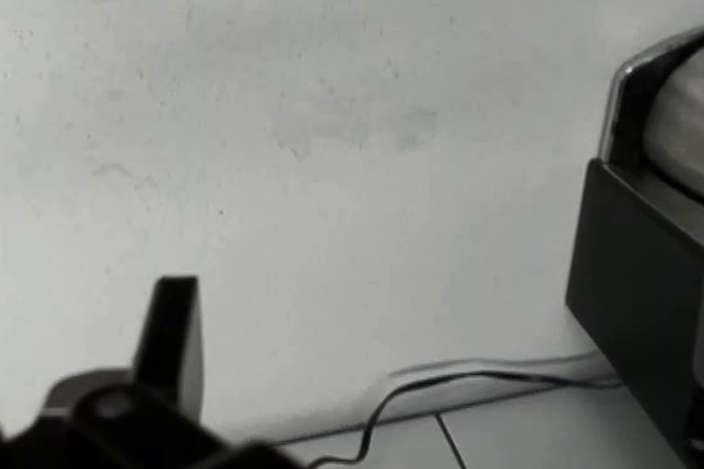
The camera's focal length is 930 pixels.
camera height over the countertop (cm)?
61.2 cm
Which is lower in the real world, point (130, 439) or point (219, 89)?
Point (219, 89)
